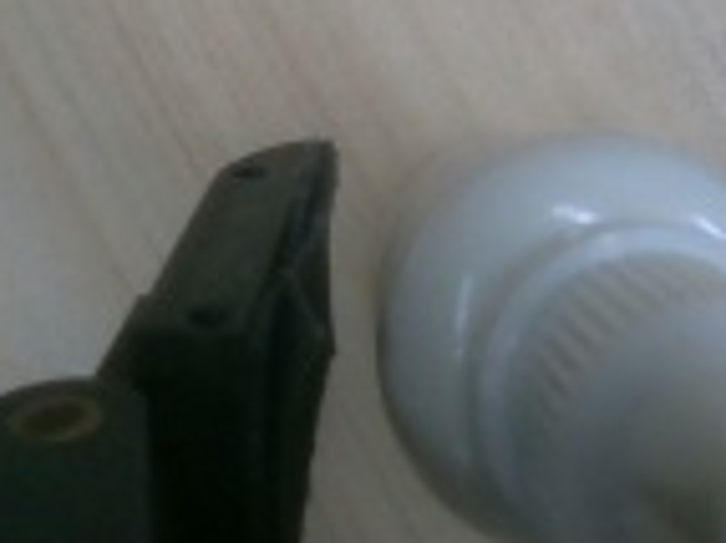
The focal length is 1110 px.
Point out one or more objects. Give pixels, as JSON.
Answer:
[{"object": "small white dropper-type bottle", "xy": [586, 327]}]

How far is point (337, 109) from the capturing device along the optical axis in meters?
0.124

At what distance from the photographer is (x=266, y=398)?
2.99 inches

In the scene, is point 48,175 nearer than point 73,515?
No

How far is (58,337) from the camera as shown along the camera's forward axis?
0.127 meters

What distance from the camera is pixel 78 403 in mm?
72

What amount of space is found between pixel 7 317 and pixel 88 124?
0.023 metres

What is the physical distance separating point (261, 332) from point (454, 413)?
0.016 m

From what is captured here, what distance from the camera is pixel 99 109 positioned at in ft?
0.406

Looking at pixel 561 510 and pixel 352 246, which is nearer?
pixel 561 510

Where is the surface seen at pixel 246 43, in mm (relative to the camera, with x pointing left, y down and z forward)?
(13, -26, 123)

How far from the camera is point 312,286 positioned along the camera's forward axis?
9.0cm

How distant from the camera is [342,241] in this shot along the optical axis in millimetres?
125

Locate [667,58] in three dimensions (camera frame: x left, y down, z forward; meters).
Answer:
(-0.035, -0.025, 0.123)

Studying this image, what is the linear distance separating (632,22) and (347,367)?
5.0 centimetres

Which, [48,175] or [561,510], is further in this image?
[48,175]

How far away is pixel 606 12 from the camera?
0.402 ft
